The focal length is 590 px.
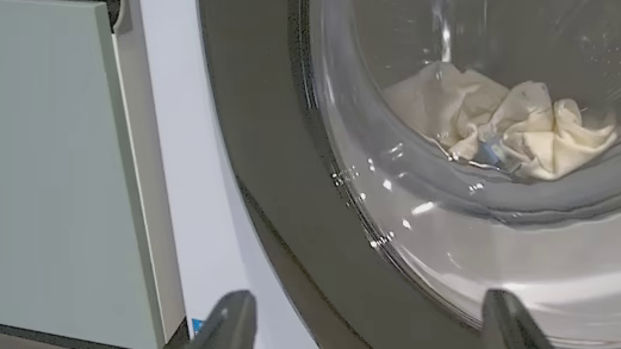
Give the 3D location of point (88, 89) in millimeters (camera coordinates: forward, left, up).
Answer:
(516, 185, 69)

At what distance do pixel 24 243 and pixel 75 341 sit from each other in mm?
164

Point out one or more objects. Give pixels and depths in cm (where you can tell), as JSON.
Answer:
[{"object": "clothes", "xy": [504, 129], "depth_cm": 53.0}, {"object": "clear glass bowl", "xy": [598, 44]}]

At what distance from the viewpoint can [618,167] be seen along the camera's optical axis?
1.459ft

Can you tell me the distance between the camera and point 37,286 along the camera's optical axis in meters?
0.66

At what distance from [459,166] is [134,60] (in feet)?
0.95

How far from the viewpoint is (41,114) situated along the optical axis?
1.775 feet

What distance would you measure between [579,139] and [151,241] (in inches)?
16.21

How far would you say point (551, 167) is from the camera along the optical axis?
0.50 meters

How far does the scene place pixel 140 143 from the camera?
54.0 centimetres

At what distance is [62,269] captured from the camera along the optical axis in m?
0.64

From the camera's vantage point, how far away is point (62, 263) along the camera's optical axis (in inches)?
24.90

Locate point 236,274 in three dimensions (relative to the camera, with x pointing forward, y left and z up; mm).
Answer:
(573, 72, -99)

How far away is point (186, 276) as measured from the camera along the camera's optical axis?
23.44 inches
